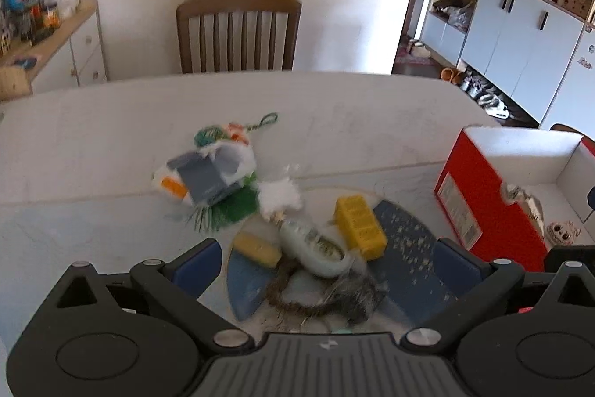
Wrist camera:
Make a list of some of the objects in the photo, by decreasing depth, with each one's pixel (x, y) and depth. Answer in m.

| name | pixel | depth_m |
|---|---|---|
| shoe | [418, 49] | 2.895 |
| white cabinet | [447, 40] | 2.744 |
| shoe | [485, 100] | 2.333 |
| shoe | [500, 111] | 2.230 |
| white cabinet | [555, 40] | 1.684 |
| white cabinet | [60, 72] | 0.640 |
| yellow sponge | [360, 230] | 0.335 |
| yellow sponge | [259, 250] | 0.316 |

